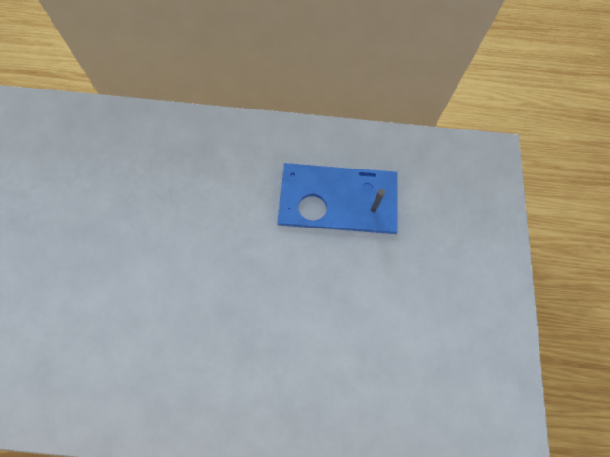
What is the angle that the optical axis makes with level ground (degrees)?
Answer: About 70°
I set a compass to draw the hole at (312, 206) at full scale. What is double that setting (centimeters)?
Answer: About 4.7 centimeters
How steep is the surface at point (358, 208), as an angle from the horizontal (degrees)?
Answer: About 0°
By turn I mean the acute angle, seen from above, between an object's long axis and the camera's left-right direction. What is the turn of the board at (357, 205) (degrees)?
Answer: About 4°
